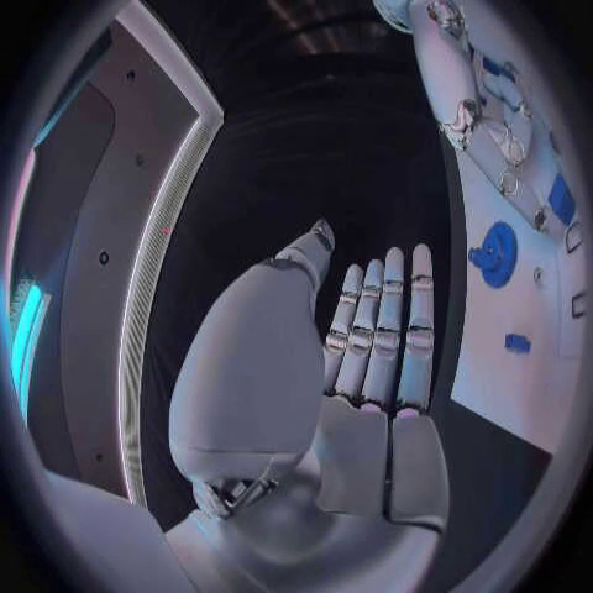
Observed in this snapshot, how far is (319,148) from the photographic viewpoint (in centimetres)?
65.6

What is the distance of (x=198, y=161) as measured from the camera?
1.07 m

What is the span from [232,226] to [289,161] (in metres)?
0.37

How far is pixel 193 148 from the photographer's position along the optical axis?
3.430ft

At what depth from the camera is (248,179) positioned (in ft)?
2.51

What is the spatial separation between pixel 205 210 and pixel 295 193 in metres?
0.57

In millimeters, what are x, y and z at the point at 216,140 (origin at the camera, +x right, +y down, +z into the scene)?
(-723, -1090, 1107)

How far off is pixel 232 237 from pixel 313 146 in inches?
20.21

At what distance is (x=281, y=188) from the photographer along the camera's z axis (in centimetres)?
66.8

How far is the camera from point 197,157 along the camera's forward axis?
1.06 meters

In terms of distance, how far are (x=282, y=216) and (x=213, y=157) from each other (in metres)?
0.94

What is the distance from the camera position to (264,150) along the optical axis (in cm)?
79.3

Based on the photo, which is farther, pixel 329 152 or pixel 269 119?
pixel 269 119

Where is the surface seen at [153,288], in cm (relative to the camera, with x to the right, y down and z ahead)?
(-97.4, -4.1, 86.1)

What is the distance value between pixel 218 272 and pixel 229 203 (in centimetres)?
30.8

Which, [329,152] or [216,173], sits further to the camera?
[216,173]

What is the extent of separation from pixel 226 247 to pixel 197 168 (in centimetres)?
91.9

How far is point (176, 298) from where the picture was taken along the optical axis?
76.0 centimetres

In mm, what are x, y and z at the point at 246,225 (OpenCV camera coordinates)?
(-232, -247, 683)

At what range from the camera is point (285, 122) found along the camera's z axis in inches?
31.70
